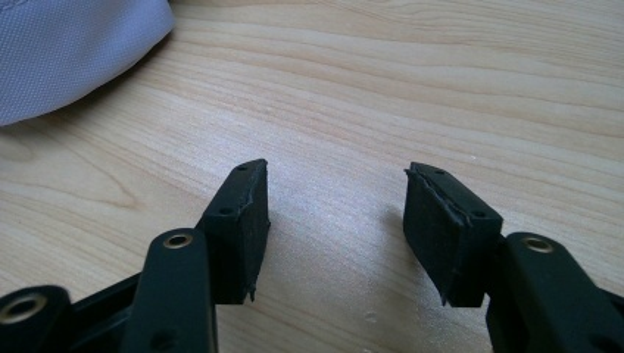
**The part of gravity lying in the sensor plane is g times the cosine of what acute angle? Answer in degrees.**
61

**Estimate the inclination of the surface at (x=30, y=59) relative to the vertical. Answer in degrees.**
1

